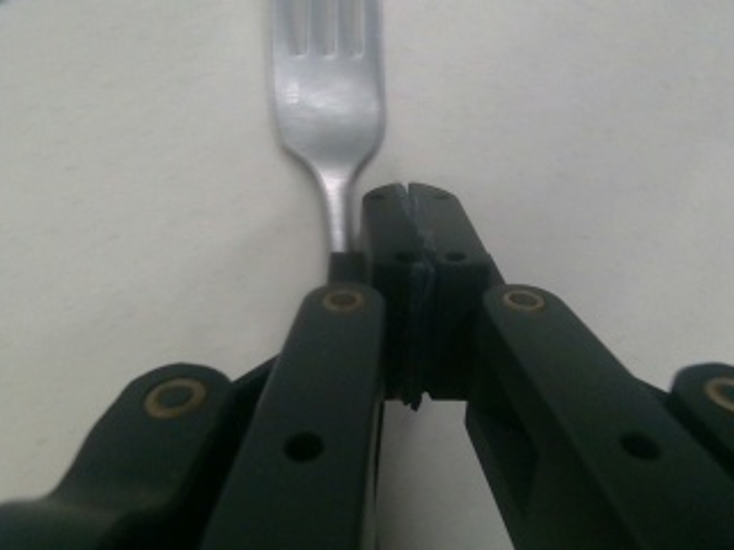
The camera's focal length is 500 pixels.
What's the distance from my viewpoint to the metal fork at 331,92? Answer in millimeters. Answer: 107 millimeters
depth of pixel 115,207
Answer in millimeters. Answer: 100 millimeters
is pixel 576,200 nearer to camera compared to pixel 14,349 Answer: nope
Tell me the distance between pixel 576,200 and the metal fork at 331,92. Answer in millimeters. Answer: 63 millimeters
What distance separates pixel 51,69 from the camera? Answer in millimeters. Answer: 97 millimeters
